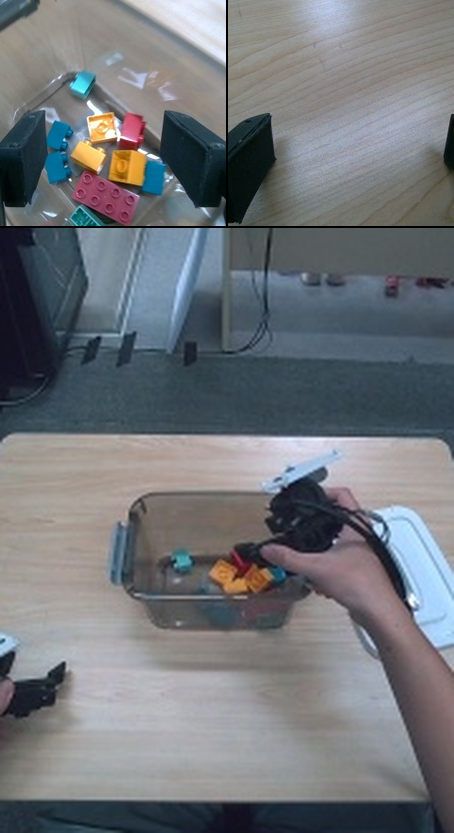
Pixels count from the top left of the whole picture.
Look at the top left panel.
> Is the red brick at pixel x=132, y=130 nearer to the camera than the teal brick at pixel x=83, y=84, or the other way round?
The red brick, I think.
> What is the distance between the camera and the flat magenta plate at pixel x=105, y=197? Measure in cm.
About 21 cm from the camera.
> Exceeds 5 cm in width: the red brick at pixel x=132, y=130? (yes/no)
no
